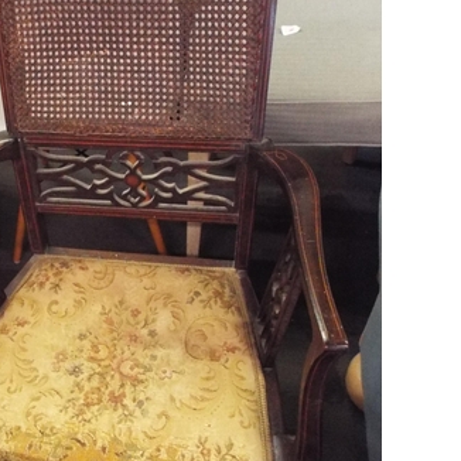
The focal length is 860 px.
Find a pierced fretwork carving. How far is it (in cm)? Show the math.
Pixel: (136, 180)
Endpoints: (37, 174), (235, 185)
Apparent size = √((235 − 37)² + (185 − 174)²) = 198 px
Real size ≈ 31.8 cm
Distance from the camera = focal length × real size ÷ apparent size = 860 × 31.8 ÷ 198 = 138.1 cm
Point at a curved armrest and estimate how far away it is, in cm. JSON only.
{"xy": [313, 296], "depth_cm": 108.1}
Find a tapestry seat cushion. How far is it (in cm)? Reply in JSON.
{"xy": [116, 385], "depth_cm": 124.7}
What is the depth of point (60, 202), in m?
1.40
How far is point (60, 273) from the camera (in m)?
1.41
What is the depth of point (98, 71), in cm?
127.4
